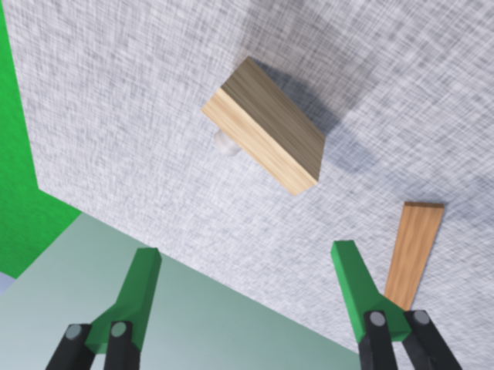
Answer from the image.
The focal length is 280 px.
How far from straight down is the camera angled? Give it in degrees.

45

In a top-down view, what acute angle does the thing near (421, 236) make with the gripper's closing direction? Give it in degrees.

80

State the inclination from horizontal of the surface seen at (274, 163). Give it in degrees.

0

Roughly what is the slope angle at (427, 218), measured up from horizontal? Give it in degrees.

0

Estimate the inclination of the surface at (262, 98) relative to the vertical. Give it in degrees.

0

